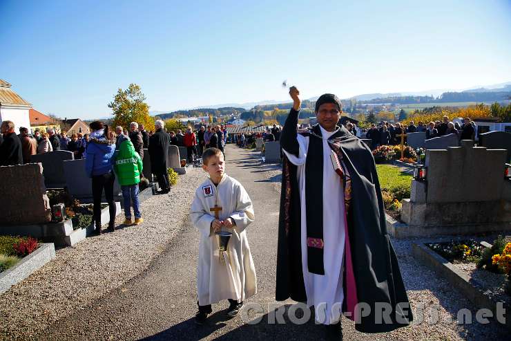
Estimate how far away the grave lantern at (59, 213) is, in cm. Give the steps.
Endpoints: (58, 203), (58, 221)
Actual span ≈ 33.1 cm
Apparent span = 221 - 203 = 18 px
Focal length ≈ 340 px
Distance from the camera = focal length · actual span / apparent span = 340 · 33.1 / 18 = 625.2 cm
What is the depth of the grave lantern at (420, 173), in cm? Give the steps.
Endpoints: (419, 164), (420, 181)
Actual span ≈ 28.7 cm
Apparent span = √((420 - 419)² + (181 - 164)²) = 17 px
Distance from the camera = focal length · actual span / apparent span = 340 · 28.7 / 17 = 574.0 cm
